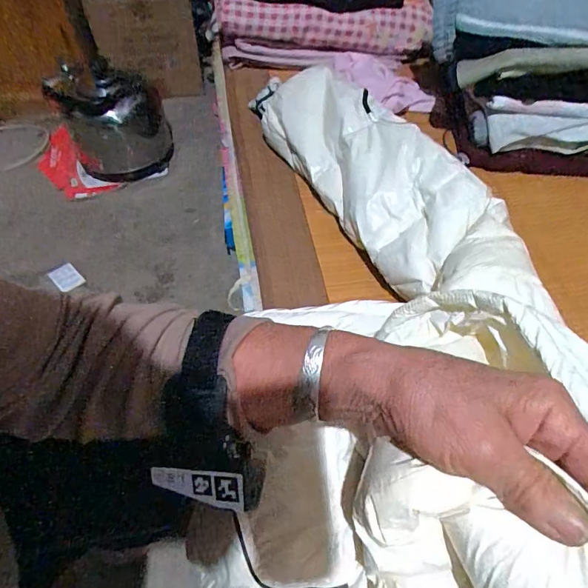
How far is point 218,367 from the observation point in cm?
24.6

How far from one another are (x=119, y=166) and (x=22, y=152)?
0.267 m

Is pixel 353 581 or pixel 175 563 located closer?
pixel 353 581

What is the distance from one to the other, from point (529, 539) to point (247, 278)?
373mm

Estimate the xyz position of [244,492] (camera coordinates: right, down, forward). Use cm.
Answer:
(-2.8, 11.4, 25.3)

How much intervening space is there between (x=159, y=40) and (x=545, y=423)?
4.159 ft

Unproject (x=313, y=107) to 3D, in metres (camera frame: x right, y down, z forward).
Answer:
(0.025, -0.236, 0.556)

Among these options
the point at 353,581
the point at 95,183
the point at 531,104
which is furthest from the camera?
the point at 95,183

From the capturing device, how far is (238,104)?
2.768 feet

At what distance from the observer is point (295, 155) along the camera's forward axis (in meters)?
0.592

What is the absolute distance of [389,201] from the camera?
482mm

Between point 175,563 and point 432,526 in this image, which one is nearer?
point 432,526

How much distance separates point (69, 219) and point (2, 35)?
1.495 feet

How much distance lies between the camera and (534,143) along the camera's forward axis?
589mm

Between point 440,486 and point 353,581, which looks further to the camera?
point 353,581

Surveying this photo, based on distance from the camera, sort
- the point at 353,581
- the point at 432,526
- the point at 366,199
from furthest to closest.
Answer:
the point at 366,199
the point at 353,581
the point at 432,526

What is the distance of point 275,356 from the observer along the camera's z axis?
248 millimetres

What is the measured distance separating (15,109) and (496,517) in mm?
1330

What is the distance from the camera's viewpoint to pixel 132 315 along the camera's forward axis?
0.885 ft

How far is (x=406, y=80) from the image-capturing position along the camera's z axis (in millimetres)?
685

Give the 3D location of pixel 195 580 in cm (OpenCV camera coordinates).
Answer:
(-14.1, 40.8, 62.4)

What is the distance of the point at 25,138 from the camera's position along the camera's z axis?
1121 millimetres

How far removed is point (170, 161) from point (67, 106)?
0.845ft
